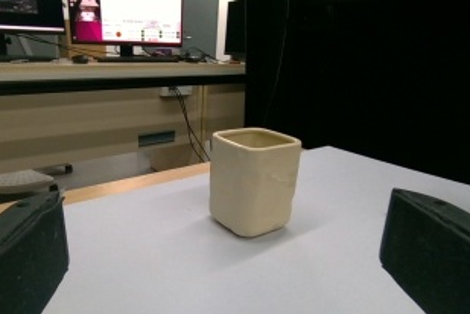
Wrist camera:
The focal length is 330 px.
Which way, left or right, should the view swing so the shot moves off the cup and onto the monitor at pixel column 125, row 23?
Left.
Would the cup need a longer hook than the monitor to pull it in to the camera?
No.
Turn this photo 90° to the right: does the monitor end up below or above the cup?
Above.
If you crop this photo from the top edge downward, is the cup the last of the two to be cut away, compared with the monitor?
Yes.
